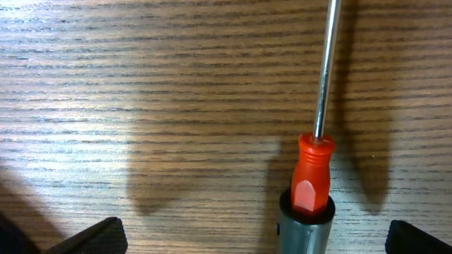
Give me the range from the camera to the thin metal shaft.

0.071 metres

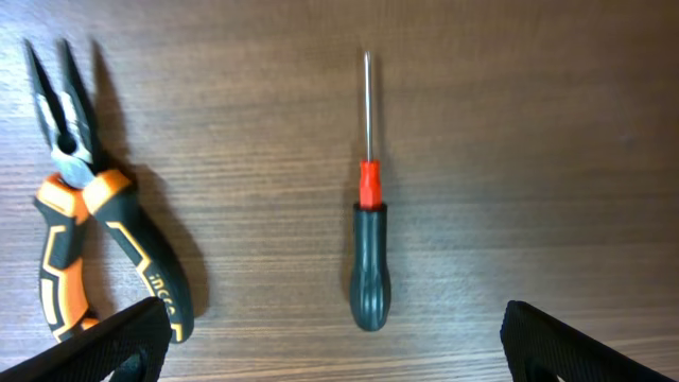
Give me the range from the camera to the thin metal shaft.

0.163 metres

